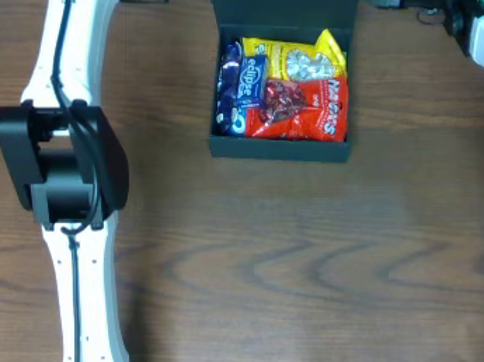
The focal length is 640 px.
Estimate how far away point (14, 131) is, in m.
0.562
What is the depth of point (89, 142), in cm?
56.9
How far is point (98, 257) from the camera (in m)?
0.640
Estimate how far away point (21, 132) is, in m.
0.563
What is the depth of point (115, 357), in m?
0.693
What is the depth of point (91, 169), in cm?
58.8
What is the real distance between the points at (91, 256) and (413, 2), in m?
0.504
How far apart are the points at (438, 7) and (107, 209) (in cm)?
48.8
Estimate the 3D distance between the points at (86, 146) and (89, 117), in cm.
2.7
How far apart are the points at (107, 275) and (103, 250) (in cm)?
4.0
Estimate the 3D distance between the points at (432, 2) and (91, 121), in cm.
47.0
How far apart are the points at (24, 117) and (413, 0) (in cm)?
50.0
